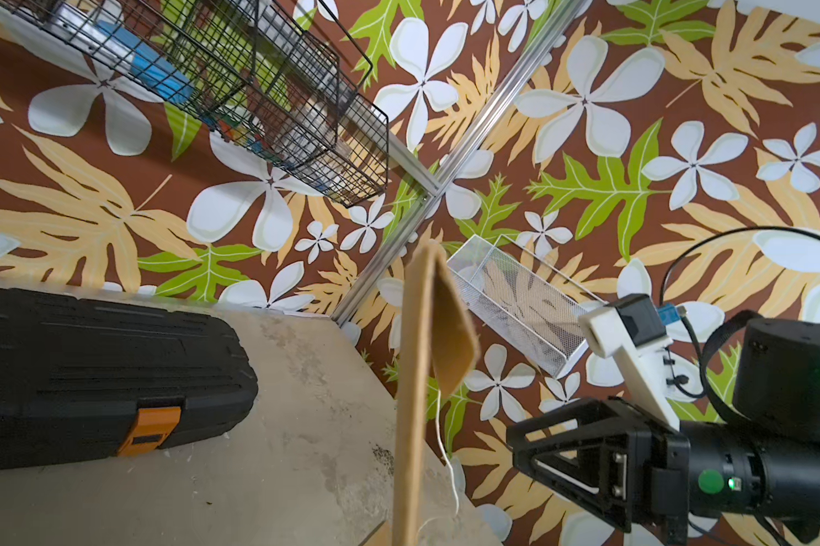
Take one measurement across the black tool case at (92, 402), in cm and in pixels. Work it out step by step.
True span ≈ 13.7 cm
Opposite edges: (91, 459), (95, 300)
Span in pixels = sqrt((95 - 91)^2 + (459 - 300)^2) = 159 px
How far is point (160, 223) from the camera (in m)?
0.50
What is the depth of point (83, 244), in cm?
45.4
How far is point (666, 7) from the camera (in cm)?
68.8
